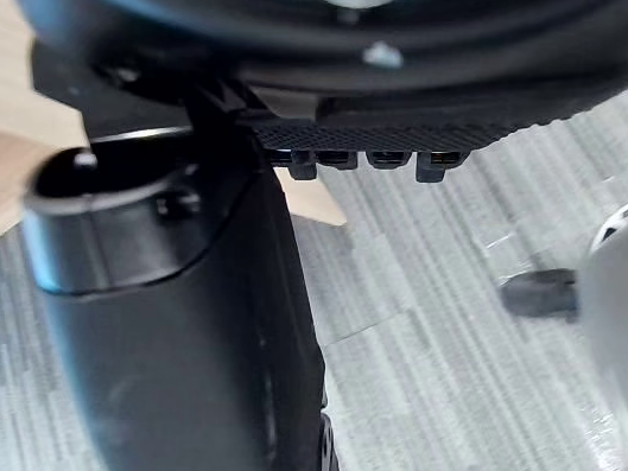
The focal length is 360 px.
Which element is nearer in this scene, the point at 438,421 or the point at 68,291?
the point at 68,291

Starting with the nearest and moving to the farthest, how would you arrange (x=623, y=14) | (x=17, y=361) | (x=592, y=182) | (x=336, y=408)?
(x=623, y=14) → (x=592, y=182) → (x=336, y=408) → (x=17, y=361)

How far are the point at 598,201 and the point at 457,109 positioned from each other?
56.2cm

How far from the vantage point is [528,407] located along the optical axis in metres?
0.499

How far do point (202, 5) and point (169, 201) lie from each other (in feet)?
0.081

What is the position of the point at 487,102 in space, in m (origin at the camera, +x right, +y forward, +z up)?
(0.030, 0.060, 0.023)

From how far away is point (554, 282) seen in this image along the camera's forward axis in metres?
0.484

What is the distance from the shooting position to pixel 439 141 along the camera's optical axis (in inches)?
3.23

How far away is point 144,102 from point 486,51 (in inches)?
1.99

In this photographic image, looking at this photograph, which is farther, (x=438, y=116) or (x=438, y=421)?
(x=438, y=421)

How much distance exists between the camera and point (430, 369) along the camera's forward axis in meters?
0.557

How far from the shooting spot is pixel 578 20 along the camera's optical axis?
0.048m

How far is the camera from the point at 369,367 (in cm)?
59.5

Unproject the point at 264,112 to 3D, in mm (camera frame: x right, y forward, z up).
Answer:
(-8, 62, 21)

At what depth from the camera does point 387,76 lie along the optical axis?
0.056 metres

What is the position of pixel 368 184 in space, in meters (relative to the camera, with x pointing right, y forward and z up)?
(0.097, 0.619, 0.089)

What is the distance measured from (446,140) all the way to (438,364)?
1.799 ft

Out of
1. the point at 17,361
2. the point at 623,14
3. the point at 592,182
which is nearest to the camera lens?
the point at 623,14

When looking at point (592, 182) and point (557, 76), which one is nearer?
point (557, 76)

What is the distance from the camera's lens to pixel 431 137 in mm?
80

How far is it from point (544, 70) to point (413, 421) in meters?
0.613

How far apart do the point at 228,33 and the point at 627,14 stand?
0.057 m

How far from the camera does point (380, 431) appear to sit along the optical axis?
22.88 inches
